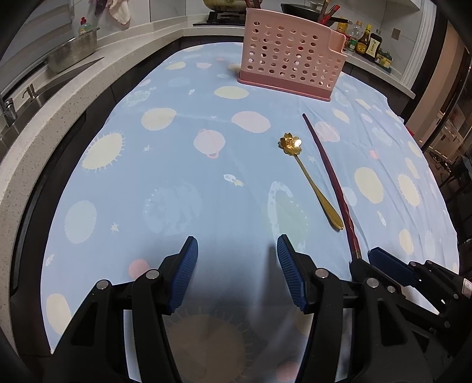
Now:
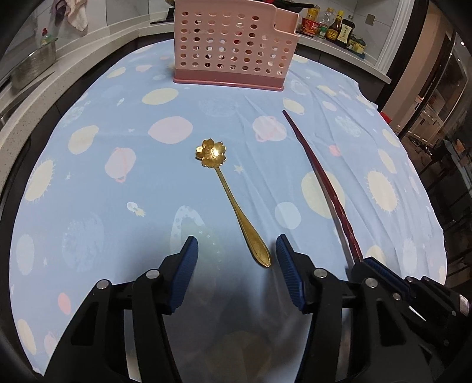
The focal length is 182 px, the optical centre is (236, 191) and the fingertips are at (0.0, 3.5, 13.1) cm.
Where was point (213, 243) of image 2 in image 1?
[301, 211]
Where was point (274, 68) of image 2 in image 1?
[325, 81]
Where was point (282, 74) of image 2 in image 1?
[330, 87]
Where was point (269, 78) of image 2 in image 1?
[320, 90]
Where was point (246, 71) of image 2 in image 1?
[303, 81]
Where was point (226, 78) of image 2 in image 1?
[285, 85]
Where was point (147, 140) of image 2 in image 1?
[232, 127]
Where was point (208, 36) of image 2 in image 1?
[274, 47]
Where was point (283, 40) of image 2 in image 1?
[335, 58]
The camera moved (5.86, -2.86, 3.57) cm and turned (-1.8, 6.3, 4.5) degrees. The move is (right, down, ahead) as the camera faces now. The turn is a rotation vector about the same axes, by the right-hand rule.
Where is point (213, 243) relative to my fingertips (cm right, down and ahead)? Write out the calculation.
Match in image 1: (301, 211)
Lens distortion: too large to triangulate
Estimated depth ≈ 12.6 cm
Right of the camera ≈ -1.7 cm
Down from the camera ≈ 3.8 cm
Offset = (right, down, depth) − fingertips = (-1.7, 3.8, 12.6) − (0.0, 3.5, 13.1) = (-1.7, 0.3, -0.5) cm
Between the fingers? yes
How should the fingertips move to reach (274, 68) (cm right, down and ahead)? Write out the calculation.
Match in image 1: (325, 81)
Lens distortion: too large to triangulate
Estimated depth ≈ 23.3 cm
Right of the camera ≈ 5.9 cm
Down from the camera ≈ -19.3 cm
Offset = (right, down, depth) − fingertips = (5.9, -19.3, 23.3) − (0.0, 3.5, 13.1) = (5.9, -22.8, 10.2) cm
Between the fingers? no
